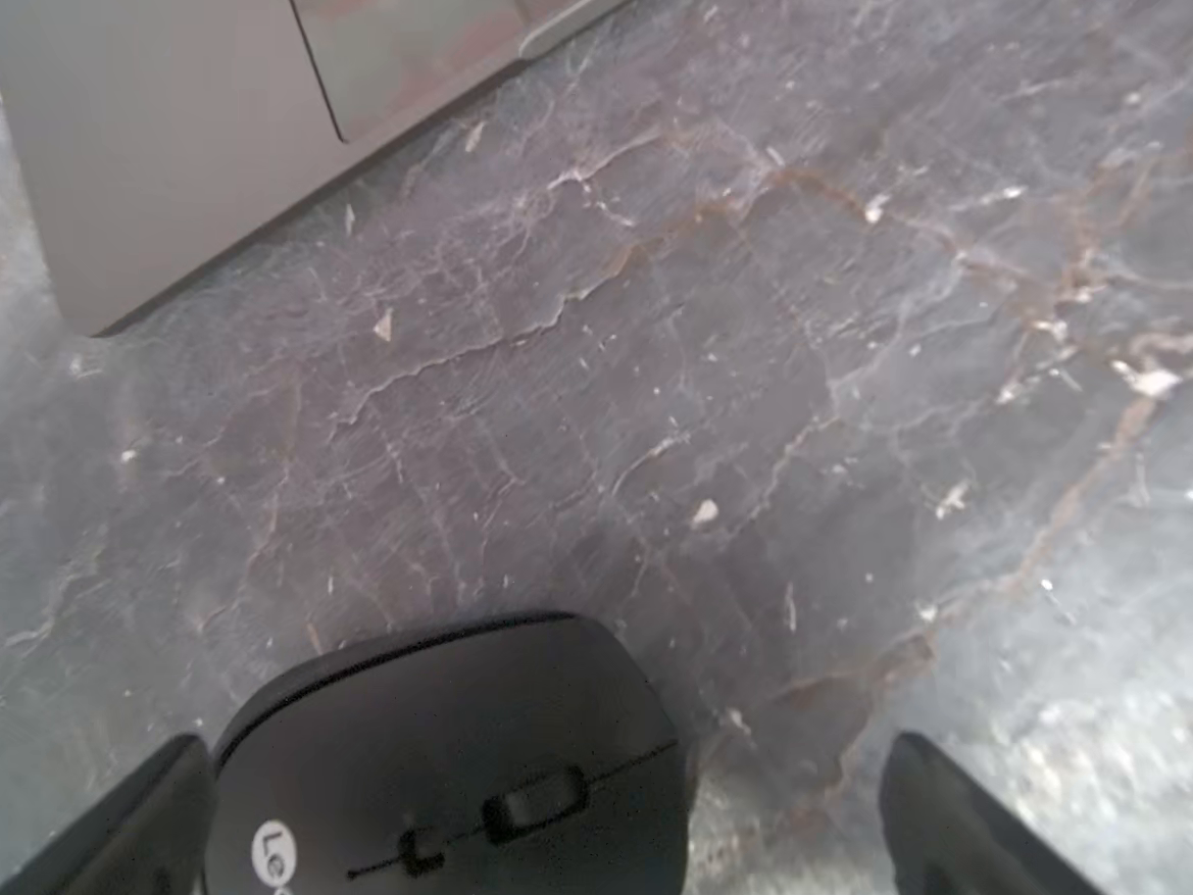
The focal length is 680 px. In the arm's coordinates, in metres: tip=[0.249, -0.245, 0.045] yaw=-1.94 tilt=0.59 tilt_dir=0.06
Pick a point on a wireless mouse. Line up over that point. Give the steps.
Wireless mouse: pixel (452, 824)
Where the gripper would land: (570, 723)
Offset right in the image ≈ -0.018 m
Offset up in the image ≈ -0.014 m
Image right, in the arm's axes = (cos(yaw), sin(yaw)) = (cos(-1.94), sin(-1.94)) = (-0.361, -0.933)
Image up, in the arm's axes = (-sin(yaw), cos(yaw)) = (0.933, -0.361)
Move = offset right × image right + offset up × image up = -0.018 × (-0.361, -0.933) + (-0.014) × (0.933, -0.361) = (-0.007, 0.022) m
New position = tip + move = (0.249, -0.245) + (-0.007, 0.022) = (0.242, -0.223) m
Distance to move = √((-0.007)² + 0.022²) = 0.023 m
Already lined up (within 0.02 m)? 0.023 ≥ 0.02, so no
